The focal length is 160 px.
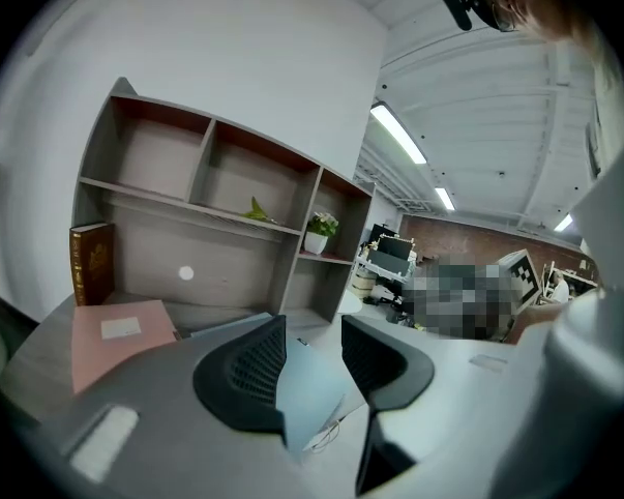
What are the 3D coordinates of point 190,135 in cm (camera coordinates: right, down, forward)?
(-35.4, -33.1, 32.0)

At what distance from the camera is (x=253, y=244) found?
516mm

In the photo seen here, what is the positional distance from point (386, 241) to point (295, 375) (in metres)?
2.703

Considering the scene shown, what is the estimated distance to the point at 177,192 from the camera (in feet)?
1.154

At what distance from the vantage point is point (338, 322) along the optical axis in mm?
656

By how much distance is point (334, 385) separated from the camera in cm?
27.8

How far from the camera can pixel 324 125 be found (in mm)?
519

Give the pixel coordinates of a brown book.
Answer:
(91,263)

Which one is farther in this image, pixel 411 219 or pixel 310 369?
pixel 411 219

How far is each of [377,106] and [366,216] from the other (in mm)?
1484

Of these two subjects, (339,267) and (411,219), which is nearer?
(339,267)

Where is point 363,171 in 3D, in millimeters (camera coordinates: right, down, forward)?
(1324, -1990, 3612)

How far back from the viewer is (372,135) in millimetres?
2135

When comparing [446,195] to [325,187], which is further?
[446,195]

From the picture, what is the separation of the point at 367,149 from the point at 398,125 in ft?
4.050

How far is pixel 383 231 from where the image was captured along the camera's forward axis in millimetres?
4491

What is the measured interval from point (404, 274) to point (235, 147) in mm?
2534

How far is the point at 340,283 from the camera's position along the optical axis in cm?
62.6
